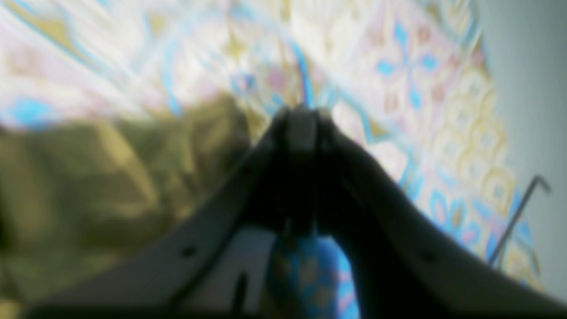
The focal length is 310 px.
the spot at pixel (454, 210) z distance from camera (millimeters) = 211
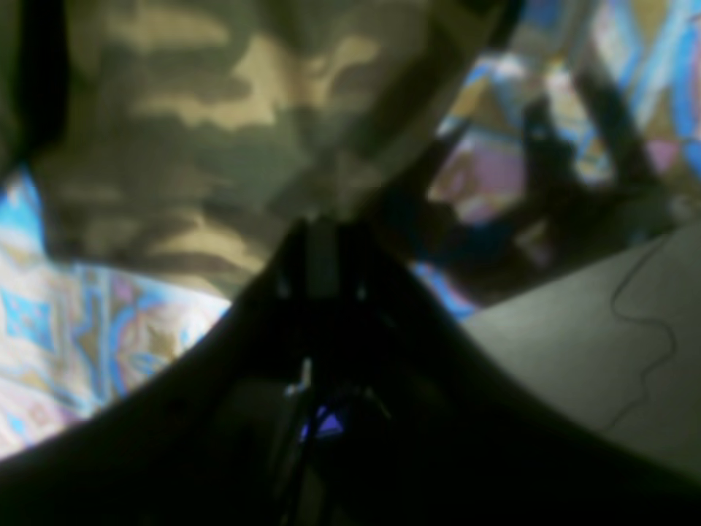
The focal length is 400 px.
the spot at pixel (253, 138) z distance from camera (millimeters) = 133
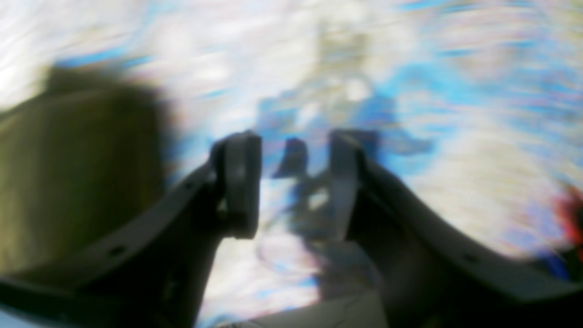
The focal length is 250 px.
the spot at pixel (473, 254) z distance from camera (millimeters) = 55
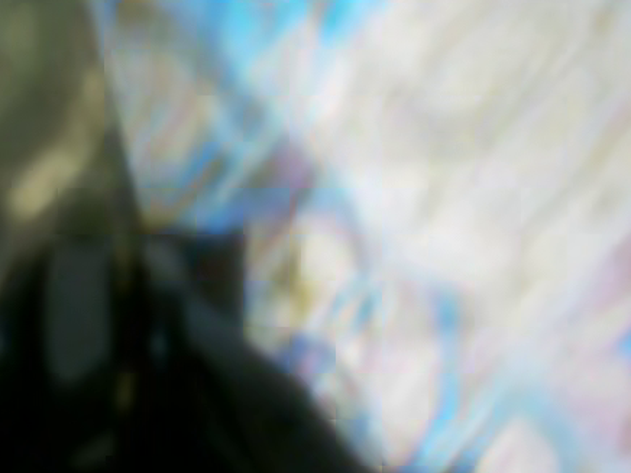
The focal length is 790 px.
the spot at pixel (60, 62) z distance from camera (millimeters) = 153
